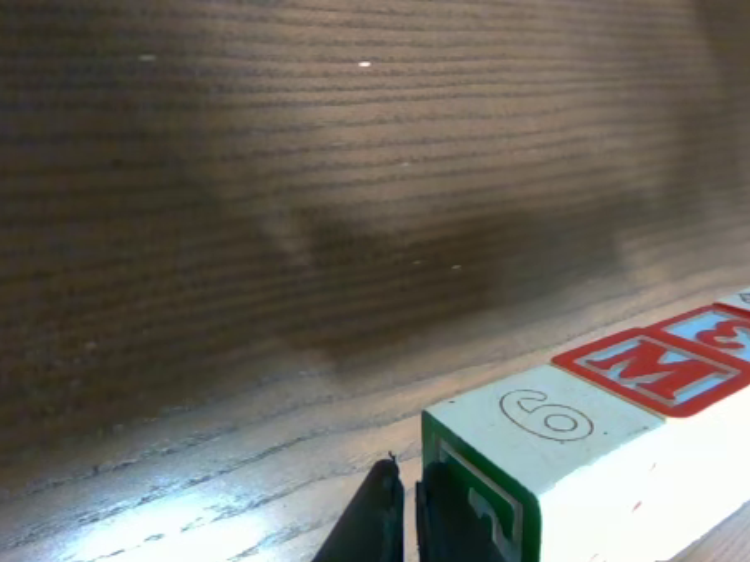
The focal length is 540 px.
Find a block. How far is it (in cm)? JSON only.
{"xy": [616, 446], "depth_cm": 8.2}
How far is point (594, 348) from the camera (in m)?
0.112
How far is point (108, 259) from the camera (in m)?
0.107
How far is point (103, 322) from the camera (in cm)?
10.7
